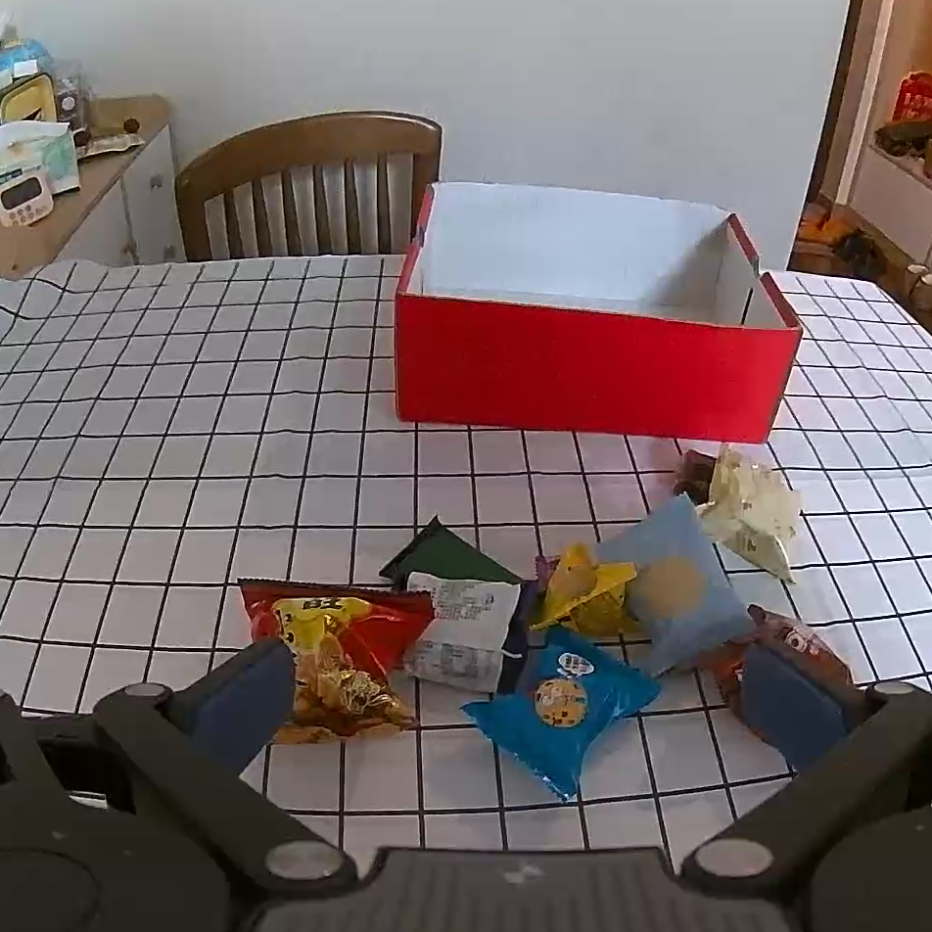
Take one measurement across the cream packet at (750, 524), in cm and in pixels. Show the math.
Actual size ≈ 5.9 cm
Edges: (734, 553), (781, 473)
Size in the image = sqrt((781 - 734)^2 + (553 - 473)^2) = 93 px
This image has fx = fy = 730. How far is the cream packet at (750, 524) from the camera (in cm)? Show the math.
Distance from the camera = focal length * actual size / size in the image = 730 * 5.9 / 93 = 46.3 cm
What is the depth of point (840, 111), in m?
2.811
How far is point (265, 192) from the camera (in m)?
1.039
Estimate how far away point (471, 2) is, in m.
1.075
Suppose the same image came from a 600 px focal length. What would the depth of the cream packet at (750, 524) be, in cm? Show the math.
Distance from the camera = focal length * actual size / size in the image = 600 * 5.9 / 93 = 38.1 cm
